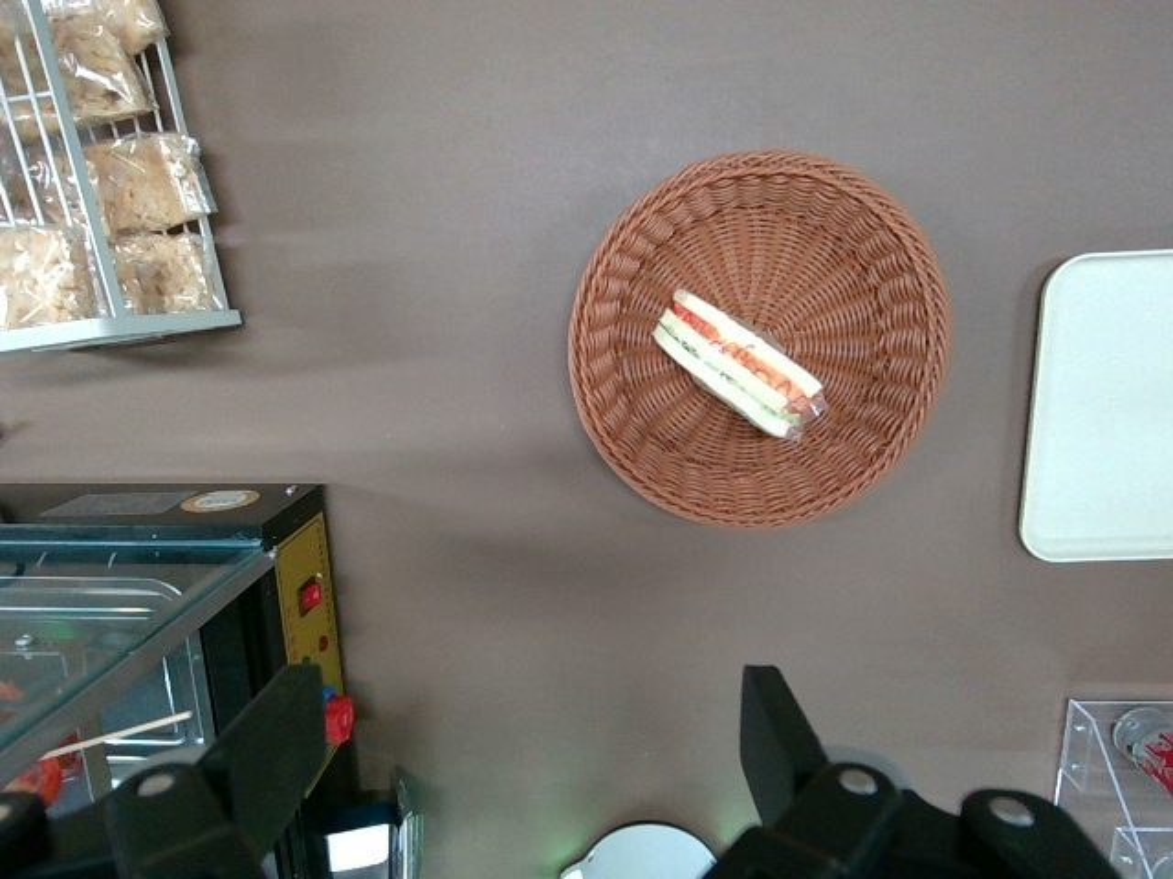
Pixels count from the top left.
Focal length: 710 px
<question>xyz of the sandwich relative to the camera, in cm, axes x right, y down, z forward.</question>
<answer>(10.8, -6.3, 52.0)</answer>
